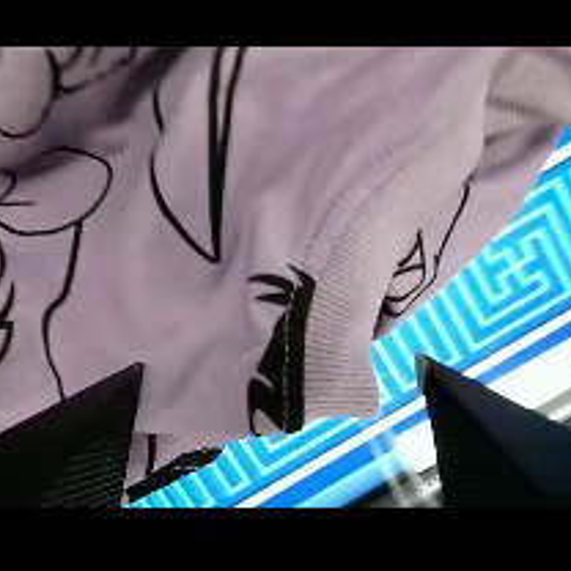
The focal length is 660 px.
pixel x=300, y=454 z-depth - 27.7 cm
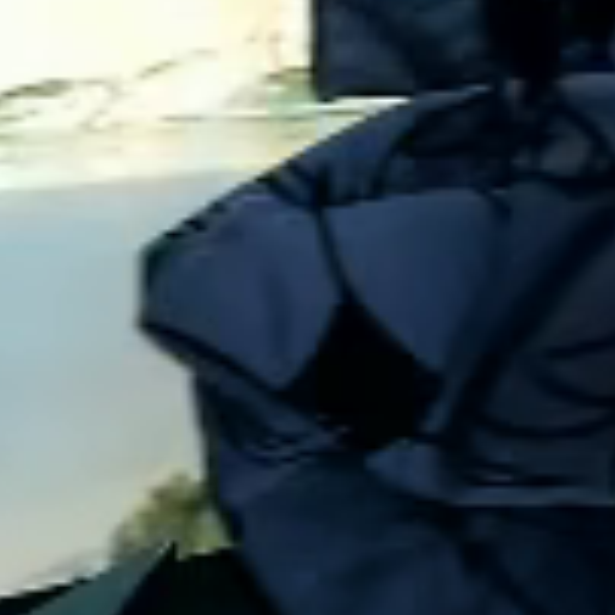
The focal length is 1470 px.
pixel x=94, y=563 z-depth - 34.2 cm
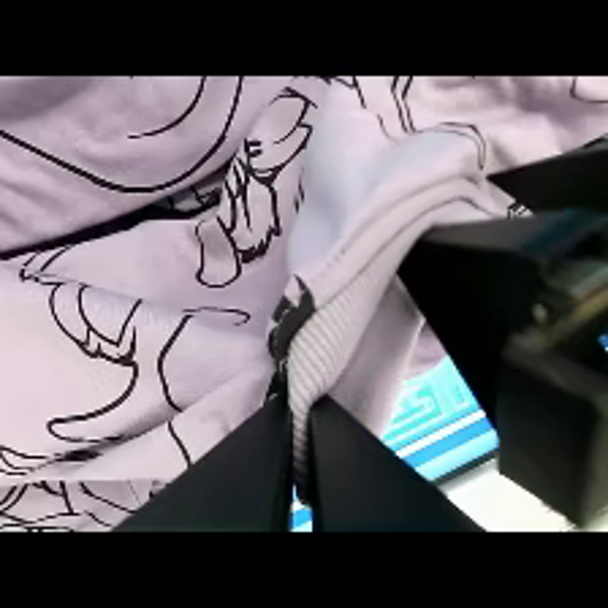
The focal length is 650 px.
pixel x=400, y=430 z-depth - 37.8 cm
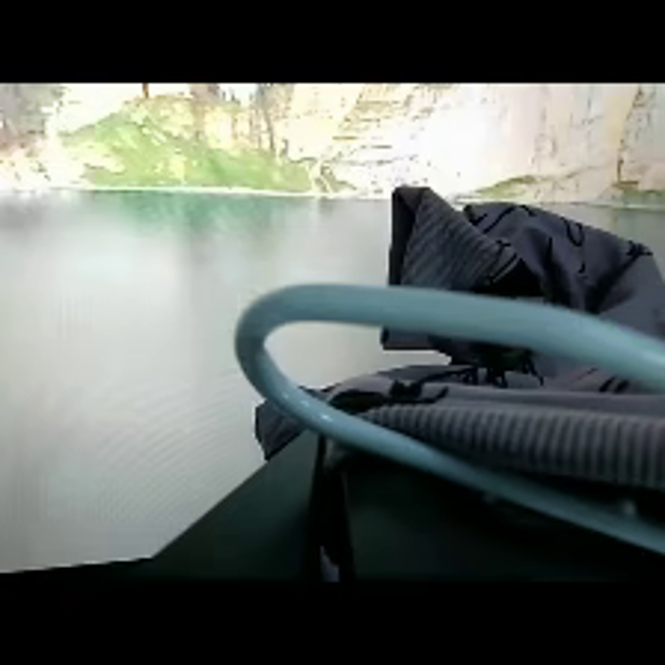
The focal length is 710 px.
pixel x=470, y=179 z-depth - 40.9 cm
